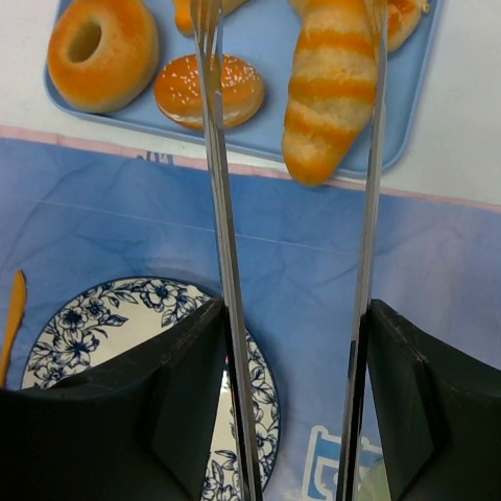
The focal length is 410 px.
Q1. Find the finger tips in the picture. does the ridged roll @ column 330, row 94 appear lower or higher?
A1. higher

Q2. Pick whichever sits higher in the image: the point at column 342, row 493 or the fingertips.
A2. the fingertips

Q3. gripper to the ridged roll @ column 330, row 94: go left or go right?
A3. right

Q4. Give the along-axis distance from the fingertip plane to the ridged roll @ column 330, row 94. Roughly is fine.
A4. 7 inches

